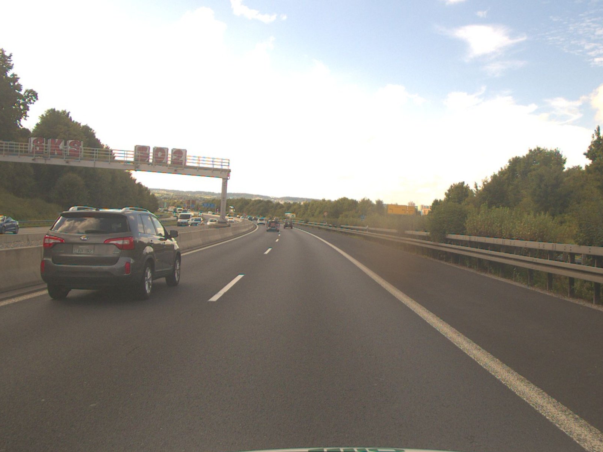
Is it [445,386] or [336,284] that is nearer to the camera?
[445,386]

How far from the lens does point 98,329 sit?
885 centimetres

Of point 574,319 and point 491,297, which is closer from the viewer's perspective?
point 574,319

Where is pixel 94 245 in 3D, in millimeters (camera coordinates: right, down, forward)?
(-3203, 281, 9552)

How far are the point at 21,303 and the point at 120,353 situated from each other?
3.39m

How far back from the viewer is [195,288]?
47.0 ft

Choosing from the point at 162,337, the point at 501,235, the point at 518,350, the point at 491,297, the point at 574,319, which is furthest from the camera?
the point at 501,235

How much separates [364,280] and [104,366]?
10.7 meters

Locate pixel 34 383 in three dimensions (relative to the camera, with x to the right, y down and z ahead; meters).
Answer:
(-2.52, 1.42, 5.87)

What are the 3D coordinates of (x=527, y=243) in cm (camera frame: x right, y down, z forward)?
(657, 49, 1750)

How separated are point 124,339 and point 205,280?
8.17 m

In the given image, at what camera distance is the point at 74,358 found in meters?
6.99

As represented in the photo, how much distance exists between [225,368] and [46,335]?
3.16m

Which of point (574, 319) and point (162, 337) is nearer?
point (162, 337)

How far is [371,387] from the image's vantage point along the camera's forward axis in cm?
584

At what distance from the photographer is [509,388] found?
575 cm

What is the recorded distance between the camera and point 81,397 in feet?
17.8

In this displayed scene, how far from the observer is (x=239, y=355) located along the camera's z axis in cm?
706

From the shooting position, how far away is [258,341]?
800 centimetres

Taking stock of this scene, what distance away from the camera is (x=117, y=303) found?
1013 cm

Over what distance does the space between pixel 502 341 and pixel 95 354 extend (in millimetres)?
5158

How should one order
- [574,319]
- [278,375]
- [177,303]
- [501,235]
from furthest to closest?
[501,235], [177,303], [574,319], [278,375]

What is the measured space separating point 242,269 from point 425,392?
48.5 feet
